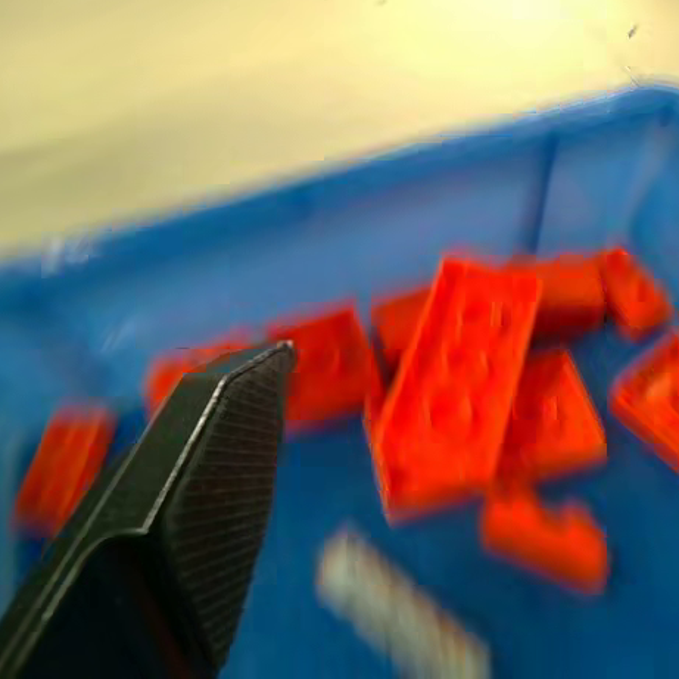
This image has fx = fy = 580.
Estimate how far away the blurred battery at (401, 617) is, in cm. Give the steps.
Physical size ≈ 1.8 cm
Edges: (376, 647), (423, 592)
Size in pixels = √((423 - 376)² + (647 - 592)²) = 72 px
Depth = focal length · physical size / size in pixels = 580 · 1.8 / 72 = 14.5 cm
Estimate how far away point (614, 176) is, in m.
0.185
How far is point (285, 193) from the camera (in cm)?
15.4
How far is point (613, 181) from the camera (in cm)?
18.7
